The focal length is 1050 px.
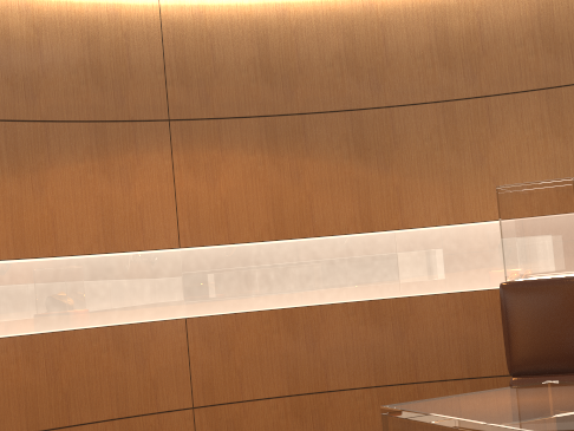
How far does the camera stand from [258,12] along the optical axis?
631cm

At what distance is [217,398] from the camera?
6.06 meters

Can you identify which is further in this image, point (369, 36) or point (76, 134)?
point (369, 36)

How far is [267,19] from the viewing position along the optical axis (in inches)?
249

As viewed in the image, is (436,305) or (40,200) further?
(436,305)

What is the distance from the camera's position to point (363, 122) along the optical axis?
6.31 m

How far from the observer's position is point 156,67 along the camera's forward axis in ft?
20.1

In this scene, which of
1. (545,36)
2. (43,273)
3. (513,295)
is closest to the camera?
(513,295)

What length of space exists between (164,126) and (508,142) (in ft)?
6.64

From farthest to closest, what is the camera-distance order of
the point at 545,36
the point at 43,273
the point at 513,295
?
the point at 545,36
the point at 43,273
the point at 513,295

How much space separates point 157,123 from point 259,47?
2.54 feet

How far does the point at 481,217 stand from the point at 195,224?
66.6 inches

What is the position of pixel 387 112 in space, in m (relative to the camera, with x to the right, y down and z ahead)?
(0.61, -0.62, 6.31)

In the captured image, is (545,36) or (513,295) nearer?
(513,295)

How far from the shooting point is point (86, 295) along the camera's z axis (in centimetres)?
583

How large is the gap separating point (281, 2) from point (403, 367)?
7.57ft

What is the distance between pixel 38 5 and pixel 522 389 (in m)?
3.84

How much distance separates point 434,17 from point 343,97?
734mm

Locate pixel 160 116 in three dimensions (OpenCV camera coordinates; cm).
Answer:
(-73, -57, 610)

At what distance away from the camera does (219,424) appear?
6.05m

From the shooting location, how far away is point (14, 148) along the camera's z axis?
224 inches

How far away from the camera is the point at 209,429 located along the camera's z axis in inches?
237

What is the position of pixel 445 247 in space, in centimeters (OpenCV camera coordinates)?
(95, 19, 623)
